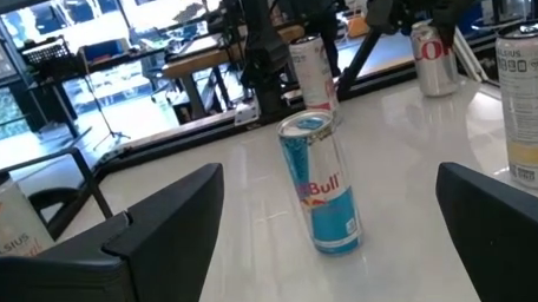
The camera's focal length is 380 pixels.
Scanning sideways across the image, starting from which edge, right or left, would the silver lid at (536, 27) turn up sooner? Right.
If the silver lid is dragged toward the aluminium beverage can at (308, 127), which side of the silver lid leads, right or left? Left.
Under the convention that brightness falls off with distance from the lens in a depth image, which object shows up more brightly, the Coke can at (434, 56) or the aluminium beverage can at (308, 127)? The aluminium beverage can.
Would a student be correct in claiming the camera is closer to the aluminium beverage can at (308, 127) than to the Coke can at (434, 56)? Yes.
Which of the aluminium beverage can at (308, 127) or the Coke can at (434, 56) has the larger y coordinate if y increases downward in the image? The aluminium beverage can.
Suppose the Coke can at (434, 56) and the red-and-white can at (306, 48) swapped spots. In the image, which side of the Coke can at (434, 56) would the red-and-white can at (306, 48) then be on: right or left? Right.
